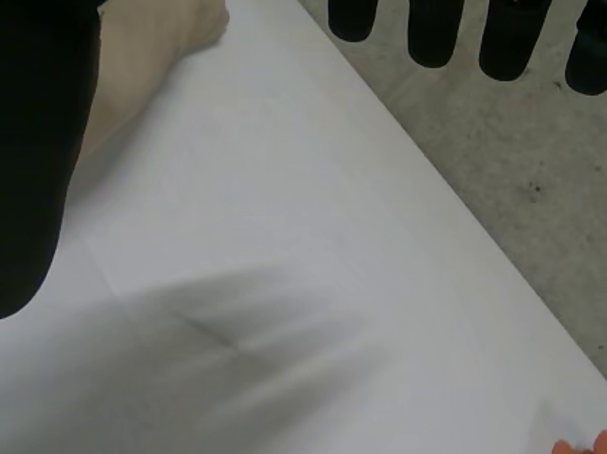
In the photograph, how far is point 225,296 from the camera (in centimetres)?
28.6

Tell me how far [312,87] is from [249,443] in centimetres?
43.1

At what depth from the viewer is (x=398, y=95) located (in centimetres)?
74.9

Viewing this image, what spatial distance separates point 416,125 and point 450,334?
0.380 metres

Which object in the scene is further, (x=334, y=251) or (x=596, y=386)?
(x=596, y=386)

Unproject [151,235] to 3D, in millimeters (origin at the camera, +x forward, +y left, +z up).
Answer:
(282, 73, -5)

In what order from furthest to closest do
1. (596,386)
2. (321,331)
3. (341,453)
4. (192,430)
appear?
(596,386) > (321,331) > (341,453) > (192,430)

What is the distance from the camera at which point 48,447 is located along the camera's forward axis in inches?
7.09

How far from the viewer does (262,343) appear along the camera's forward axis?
280 millimetres

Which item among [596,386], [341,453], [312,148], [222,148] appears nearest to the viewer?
[341,453]

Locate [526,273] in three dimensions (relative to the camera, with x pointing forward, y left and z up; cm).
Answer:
(67.1, -26.7, -5.6)

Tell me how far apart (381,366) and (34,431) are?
0.203 meters

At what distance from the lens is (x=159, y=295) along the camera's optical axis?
25.7 cm

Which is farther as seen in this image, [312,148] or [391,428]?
[312,148]

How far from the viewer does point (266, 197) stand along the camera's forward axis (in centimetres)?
37.8

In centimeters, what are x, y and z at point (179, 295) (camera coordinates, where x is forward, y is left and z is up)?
(26.6, 5.7, -3.2)

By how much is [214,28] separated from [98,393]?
35.5 centimetres

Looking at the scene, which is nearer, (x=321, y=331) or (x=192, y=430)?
(x=192, y=430)

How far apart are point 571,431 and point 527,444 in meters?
0.093

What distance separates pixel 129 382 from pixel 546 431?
0.340 m

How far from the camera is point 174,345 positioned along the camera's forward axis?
0.243 meters

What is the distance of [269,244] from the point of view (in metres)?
0.343

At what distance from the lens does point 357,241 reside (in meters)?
0.423
